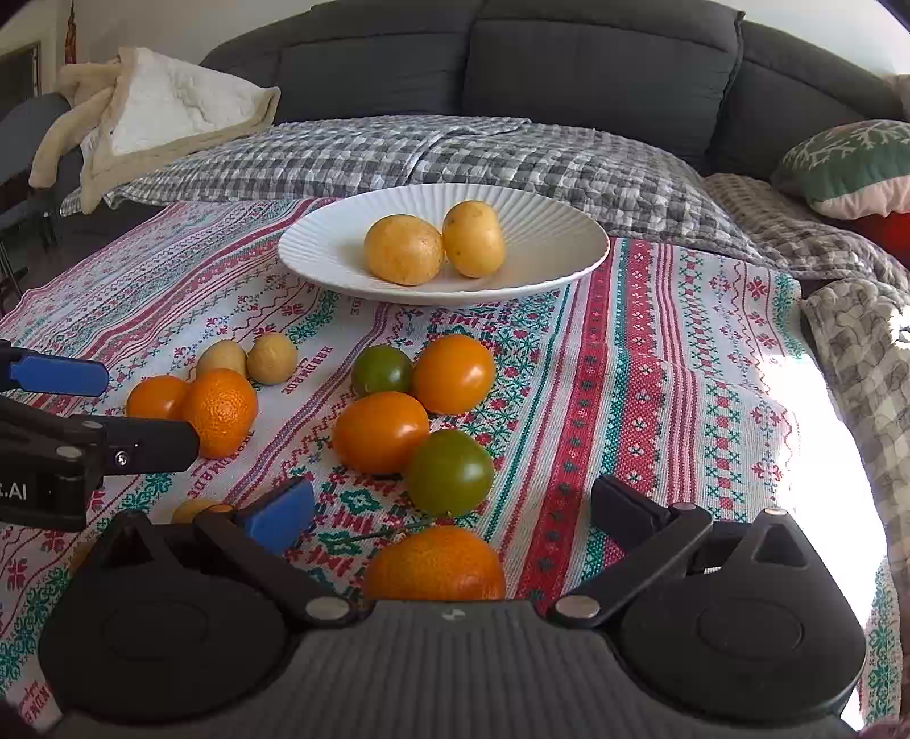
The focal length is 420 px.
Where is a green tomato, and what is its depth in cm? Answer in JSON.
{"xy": [450, 470], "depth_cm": 13.3}
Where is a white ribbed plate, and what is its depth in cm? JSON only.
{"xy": [554, 245], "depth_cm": 27.0}
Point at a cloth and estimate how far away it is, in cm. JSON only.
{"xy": [668, 373], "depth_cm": 18.3}
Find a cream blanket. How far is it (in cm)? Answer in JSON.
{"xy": [147, 108], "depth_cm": 79.2}
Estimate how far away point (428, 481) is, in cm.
13.5
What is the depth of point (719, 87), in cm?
53.6
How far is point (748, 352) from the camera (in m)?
0.21
